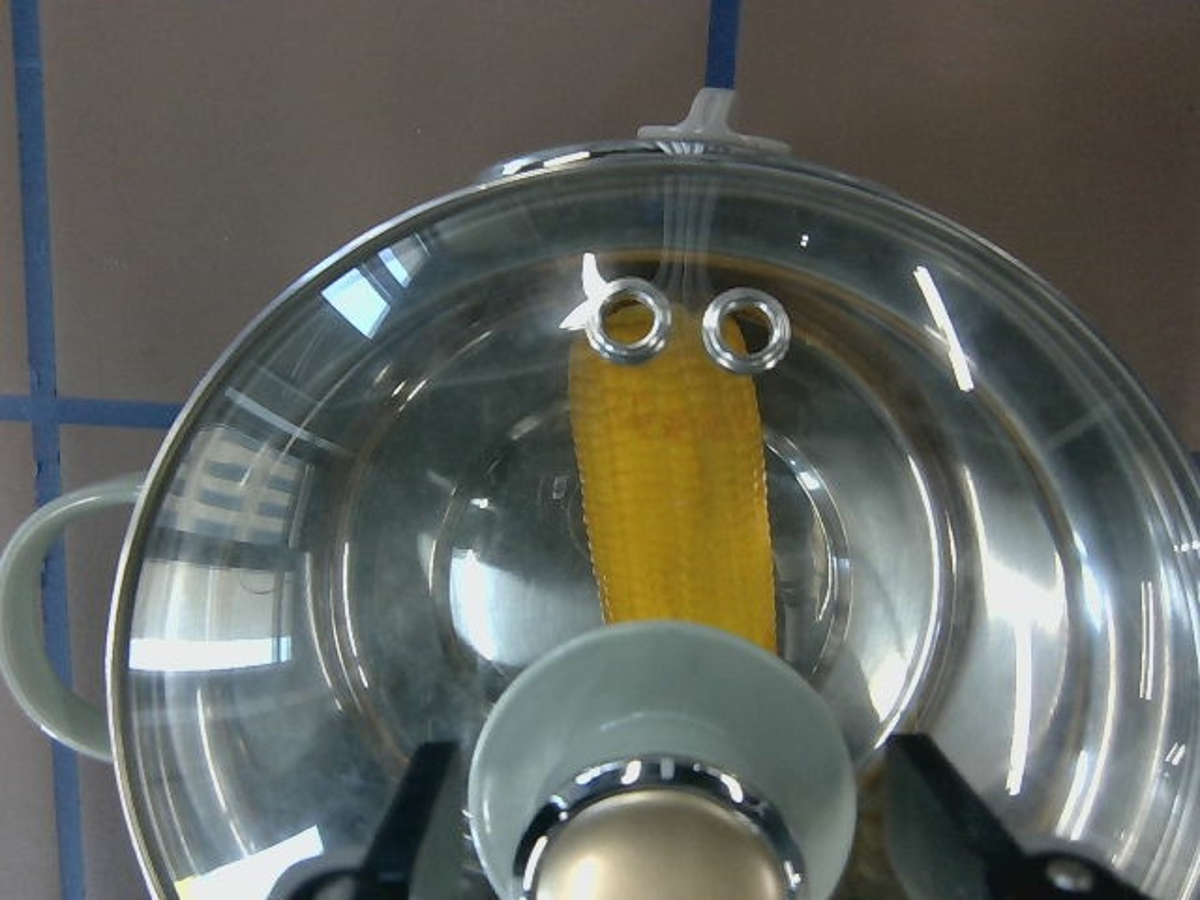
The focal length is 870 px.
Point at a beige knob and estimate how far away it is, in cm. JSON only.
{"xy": [659, 846], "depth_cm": 12.8}
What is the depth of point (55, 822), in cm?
34.6
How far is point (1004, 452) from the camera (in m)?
0.209
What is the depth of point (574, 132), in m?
0.297
